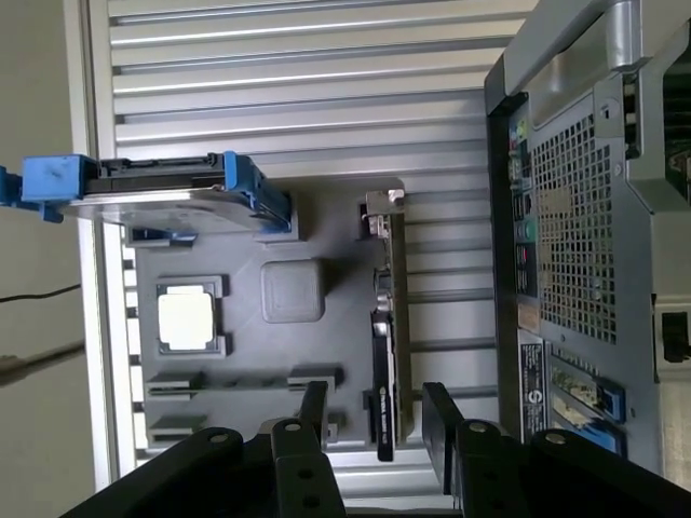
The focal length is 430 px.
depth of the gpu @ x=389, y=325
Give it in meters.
0.265 meters
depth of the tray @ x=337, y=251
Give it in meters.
0.335 meters
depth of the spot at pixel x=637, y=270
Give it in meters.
0.175 meters
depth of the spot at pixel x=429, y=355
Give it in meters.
0.341 meters
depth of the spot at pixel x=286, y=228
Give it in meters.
0.303 meters
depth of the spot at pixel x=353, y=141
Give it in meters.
0.340 meters
